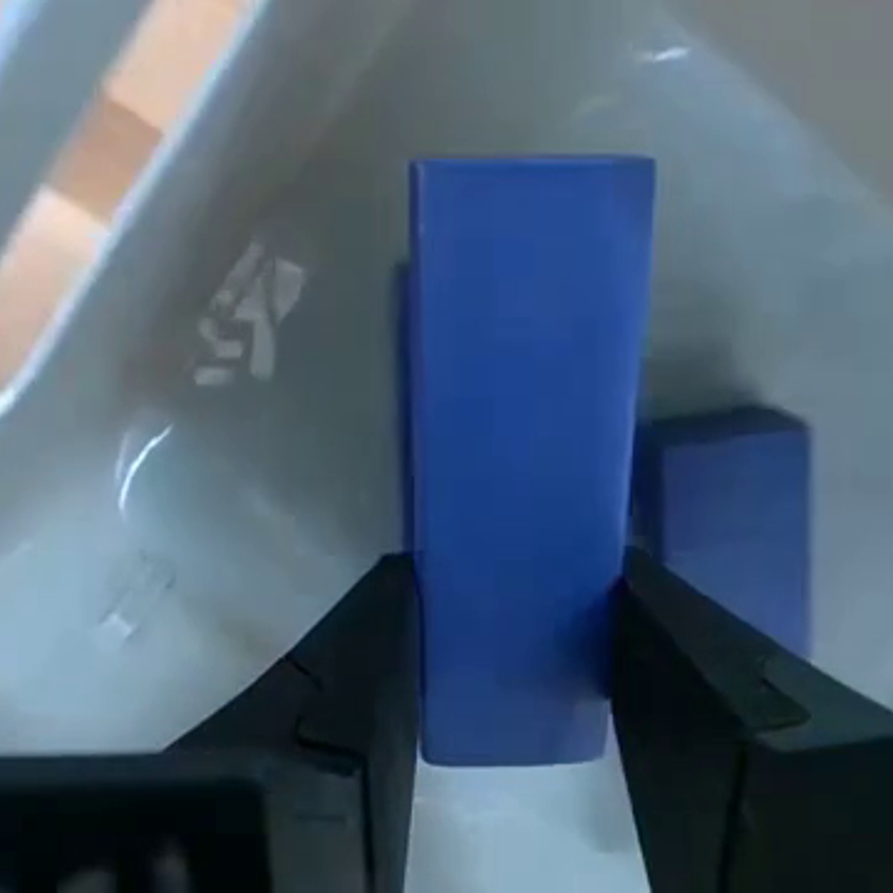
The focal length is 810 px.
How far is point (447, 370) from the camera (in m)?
0.09
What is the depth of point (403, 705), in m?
0.08
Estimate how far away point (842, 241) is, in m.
0.14
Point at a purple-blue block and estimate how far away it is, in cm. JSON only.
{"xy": [532, 224], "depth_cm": 8.2}
